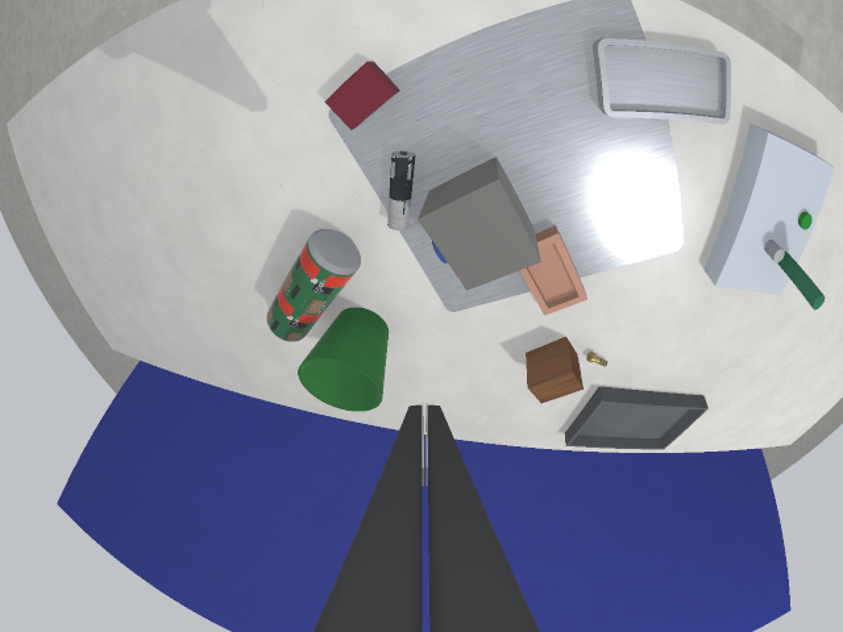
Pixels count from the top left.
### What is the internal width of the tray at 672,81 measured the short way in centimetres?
5 centimetres

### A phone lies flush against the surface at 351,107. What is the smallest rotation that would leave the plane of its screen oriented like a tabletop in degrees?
0 degrees

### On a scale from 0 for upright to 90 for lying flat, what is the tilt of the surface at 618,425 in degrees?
90 degrees

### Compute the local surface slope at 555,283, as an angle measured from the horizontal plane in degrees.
0 degrees

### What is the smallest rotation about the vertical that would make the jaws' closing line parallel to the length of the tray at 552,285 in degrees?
55 degrees

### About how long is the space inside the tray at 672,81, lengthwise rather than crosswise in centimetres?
10 centimetres

